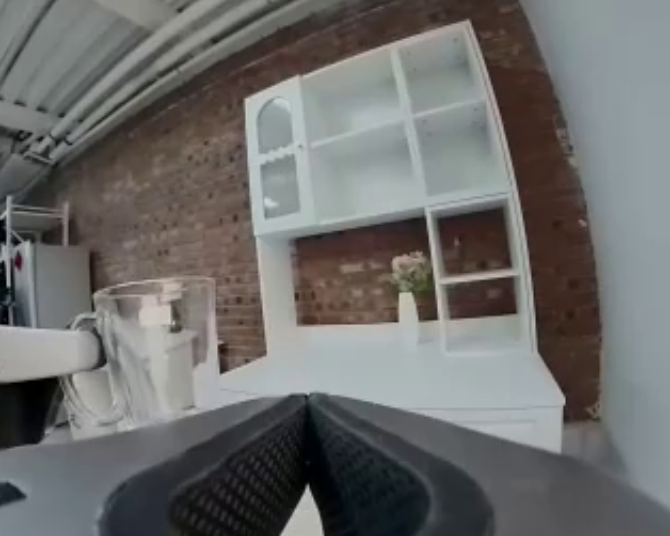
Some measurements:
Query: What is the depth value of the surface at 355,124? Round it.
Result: approximately 1.4 metres
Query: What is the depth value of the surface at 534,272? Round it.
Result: approximately 1.2 metres
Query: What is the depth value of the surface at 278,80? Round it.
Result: approximately 1.7 metres
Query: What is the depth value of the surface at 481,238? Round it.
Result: approximately 1.3 metres
